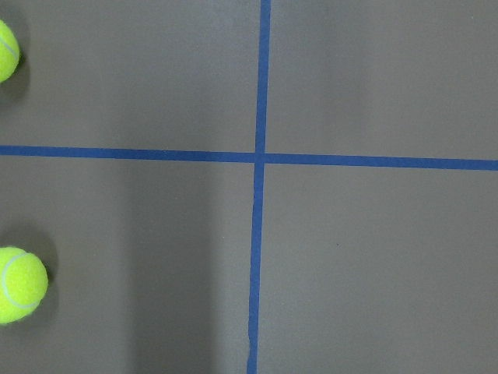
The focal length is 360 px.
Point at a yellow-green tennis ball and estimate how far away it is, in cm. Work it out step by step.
Location: (23, 273)
Endpoints: (24, 251), (24, 316)
Apparent size = 316 - 251 = 65 px
Physical size: about 5.9 cm
Depth = focal length * physical size / apparent size = 360 * 5.9 / 65 = 32.7 cm
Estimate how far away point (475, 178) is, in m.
0.355
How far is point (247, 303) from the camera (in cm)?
36.5
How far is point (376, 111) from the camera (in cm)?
35.6
